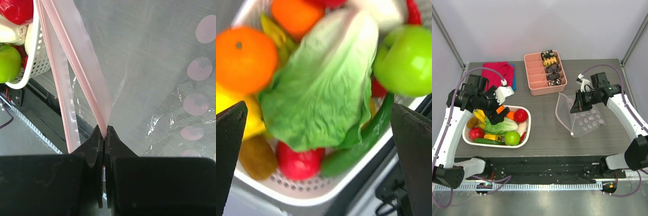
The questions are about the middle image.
The actual length of the lettuce at 326,82 is close to 17 centimeters.
Width-wise, the lettuce at 326,82 comes in at 11 centimeters.
The camera is separated from the green apple at 410,61 by 24 centimeters.
